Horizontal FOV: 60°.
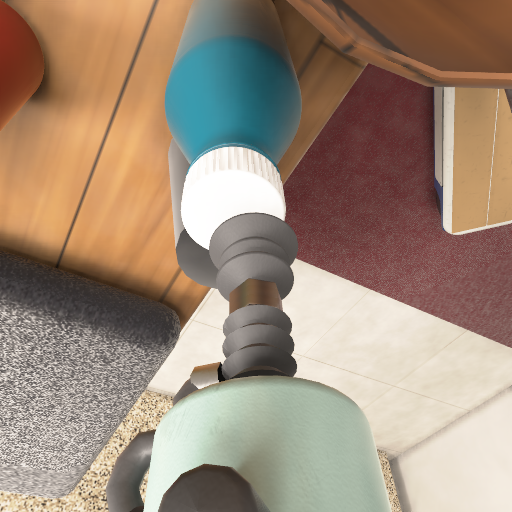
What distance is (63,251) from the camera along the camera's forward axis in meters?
0.434

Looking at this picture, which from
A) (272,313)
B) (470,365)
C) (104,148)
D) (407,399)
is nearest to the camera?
(272,313)

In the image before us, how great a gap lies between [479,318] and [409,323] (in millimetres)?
264

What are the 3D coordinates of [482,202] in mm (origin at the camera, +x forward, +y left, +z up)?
(1185, -603, 142)

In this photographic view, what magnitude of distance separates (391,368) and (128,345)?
5.621 ft

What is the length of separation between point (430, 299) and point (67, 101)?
154.5 centimetres

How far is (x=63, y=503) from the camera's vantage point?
4.992ft

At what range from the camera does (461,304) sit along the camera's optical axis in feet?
5.457

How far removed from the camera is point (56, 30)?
0.305 metres

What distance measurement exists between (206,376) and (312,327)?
168.1 centimetres

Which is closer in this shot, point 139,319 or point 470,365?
point 139,319

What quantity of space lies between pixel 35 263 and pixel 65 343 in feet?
0.270

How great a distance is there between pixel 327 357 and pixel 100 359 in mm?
1527

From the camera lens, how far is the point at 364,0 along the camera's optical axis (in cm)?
20.0

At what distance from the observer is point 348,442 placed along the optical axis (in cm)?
6.7

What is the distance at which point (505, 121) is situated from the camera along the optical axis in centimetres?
103.5

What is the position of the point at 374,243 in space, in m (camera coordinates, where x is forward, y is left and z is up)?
(1.450, -0.386, 0.041)

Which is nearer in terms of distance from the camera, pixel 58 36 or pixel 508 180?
pixel 58 36

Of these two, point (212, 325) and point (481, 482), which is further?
point (481, 482)

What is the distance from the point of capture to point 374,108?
114.9 centimetres

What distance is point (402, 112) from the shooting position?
3.803ft

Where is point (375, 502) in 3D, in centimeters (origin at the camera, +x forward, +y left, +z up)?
(6.3, -1.7, -3.5)

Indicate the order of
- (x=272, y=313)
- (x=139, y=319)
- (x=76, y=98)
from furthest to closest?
1. (x=139, y=319)
2. (x=76, y=98)
3. (x=272, y=313)
